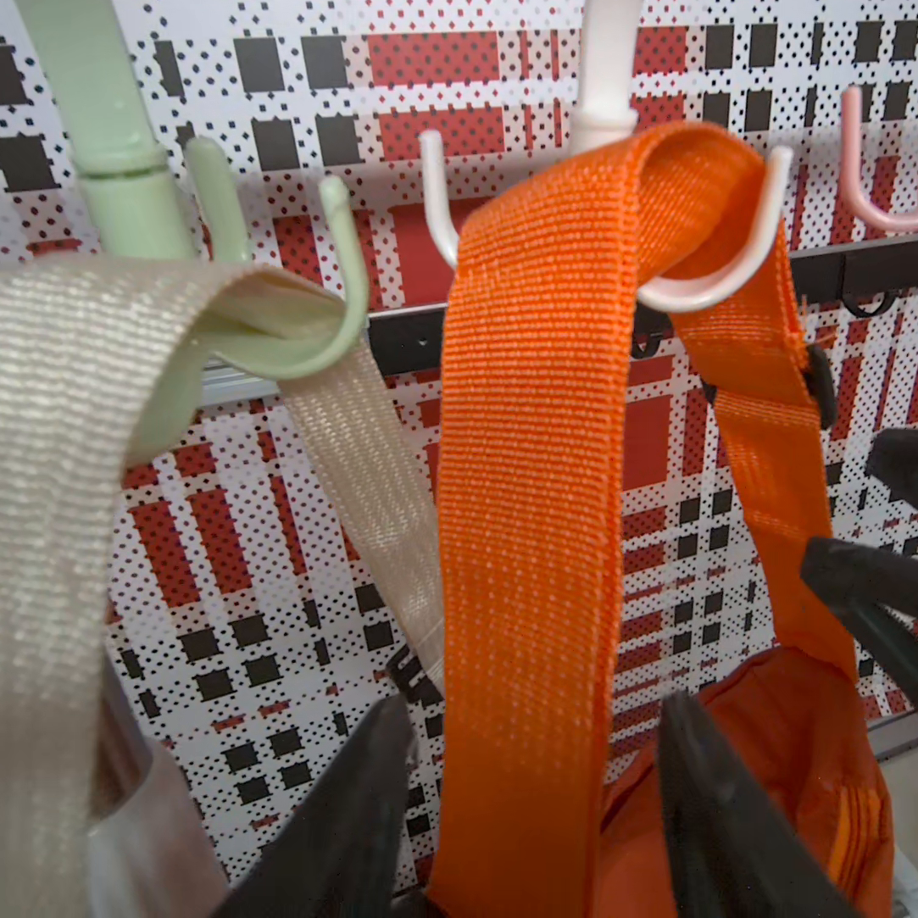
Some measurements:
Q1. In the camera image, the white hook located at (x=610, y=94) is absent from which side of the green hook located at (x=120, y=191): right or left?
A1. left

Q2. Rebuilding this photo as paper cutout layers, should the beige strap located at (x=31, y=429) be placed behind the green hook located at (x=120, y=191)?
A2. no

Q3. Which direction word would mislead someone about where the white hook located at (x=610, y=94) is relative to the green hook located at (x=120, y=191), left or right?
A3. left

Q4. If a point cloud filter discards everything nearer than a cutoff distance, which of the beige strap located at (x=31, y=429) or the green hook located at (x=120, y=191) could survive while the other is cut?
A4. the green hook

